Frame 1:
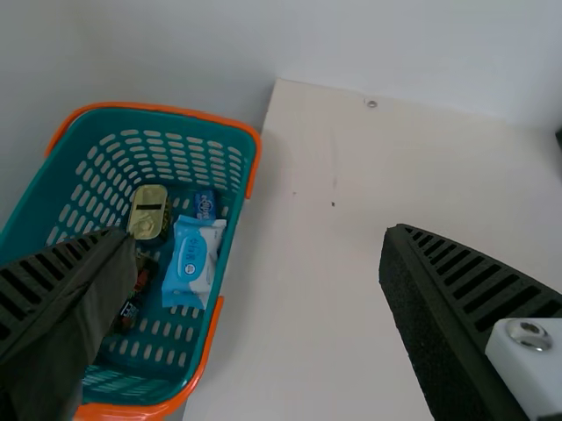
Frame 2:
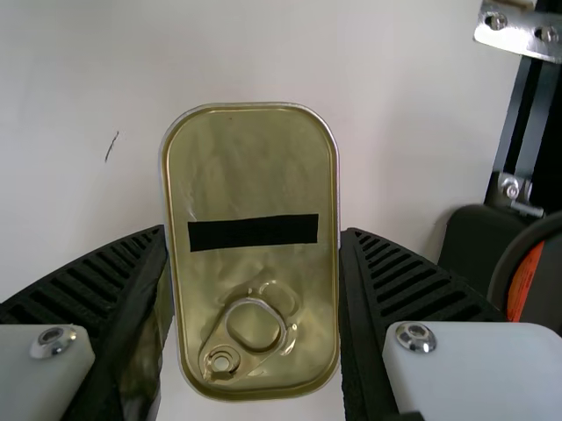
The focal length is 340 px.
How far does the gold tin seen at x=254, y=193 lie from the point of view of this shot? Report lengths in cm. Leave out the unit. 11.4
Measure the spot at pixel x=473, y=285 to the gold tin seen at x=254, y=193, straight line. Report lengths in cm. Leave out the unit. 16.7
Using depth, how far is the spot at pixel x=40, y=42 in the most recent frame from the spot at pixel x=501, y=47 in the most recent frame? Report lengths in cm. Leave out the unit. 33.9
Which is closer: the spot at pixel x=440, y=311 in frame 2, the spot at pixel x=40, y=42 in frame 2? spot at pixel x=440, y=311 in frame 2
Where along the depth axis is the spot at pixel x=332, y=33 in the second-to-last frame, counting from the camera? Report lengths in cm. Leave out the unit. 51.0
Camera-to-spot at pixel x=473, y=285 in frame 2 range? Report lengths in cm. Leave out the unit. 20.9
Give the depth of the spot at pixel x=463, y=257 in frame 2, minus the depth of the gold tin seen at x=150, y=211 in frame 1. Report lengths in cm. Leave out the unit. -34.7
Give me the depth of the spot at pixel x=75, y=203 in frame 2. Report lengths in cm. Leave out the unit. 24.7
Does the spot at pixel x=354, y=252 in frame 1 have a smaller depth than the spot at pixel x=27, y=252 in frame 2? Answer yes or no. No.
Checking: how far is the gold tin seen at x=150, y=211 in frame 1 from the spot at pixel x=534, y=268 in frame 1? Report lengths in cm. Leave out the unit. 58.2
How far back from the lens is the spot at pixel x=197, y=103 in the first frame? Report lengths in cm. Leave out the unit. 68.8
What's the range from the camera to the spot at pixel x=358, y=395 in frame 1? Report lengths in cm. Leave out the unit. 38.6
